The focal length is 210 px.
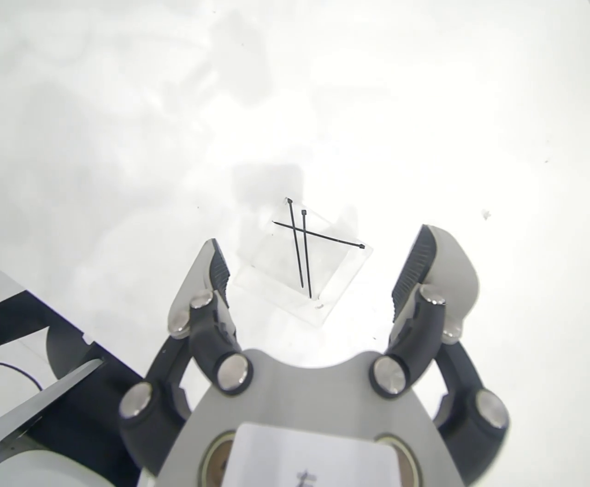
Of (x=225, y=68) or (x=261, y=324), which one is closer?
(x=225, y=68)

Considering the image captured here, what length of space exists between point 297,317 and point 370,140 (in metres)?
0.207

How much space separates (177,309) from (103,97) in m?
0.233

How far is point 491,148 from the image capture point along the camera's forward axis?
0.685ft

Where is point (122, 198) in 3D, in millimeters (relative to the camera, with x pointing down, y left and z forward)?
(-29, 189, 204)

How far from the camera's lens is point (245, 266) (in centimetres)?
22.3

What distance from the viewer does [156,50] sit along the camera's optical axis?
0.605 feet

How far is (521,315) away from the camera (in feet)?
0.799

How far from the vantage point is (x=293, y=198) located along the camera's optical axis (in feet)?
0.697

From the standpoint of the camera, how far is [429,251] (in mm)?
91

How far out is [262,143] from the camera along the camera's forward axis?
0.661 ft

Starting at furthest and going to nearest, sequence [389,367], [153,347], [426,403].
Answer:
[426,403] → [153,347] → [389,367]

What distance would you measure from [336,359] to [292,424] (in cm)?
23.0

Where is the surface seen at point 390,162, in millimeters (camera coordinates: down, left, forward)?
(-67, -79, 209)

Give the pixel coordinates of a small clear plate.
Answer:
(272,272)

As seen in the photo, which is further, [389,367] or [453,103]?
[453,103]

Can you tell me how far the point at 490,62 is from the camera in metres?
0.195

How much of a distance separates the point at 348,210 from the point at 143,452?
0.651ft
